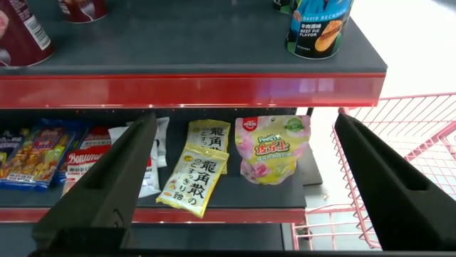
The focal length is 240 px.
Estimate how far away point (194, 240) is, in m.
0.976
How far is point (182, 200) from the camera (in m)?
0.599
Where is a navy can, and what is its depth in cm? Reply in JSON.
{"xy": [320, 16], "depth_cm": 24.5}
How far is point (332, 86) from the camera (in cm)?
27.8
